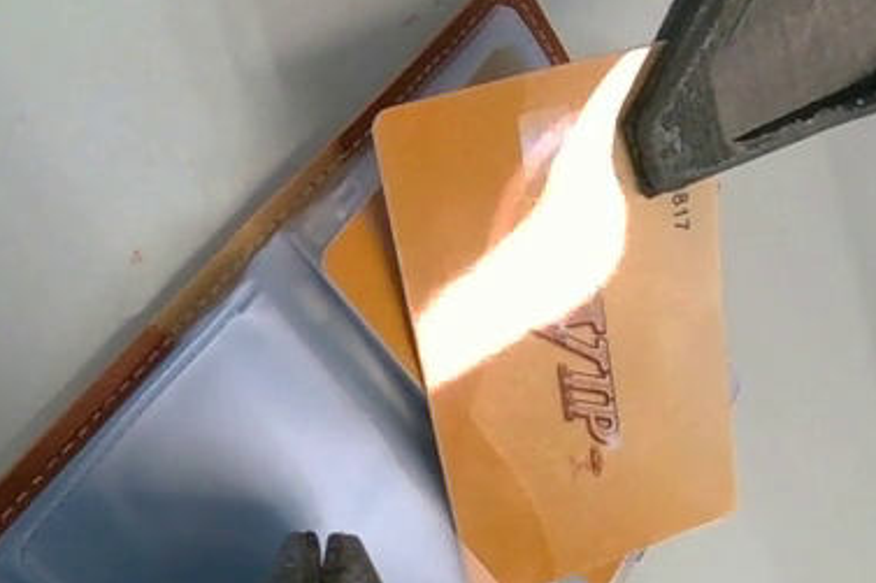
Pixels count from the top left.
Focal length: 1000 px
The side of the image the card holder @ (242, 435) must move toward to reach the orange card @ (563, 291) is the right.
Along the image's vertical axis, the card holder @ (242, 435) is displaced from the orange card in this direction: down.
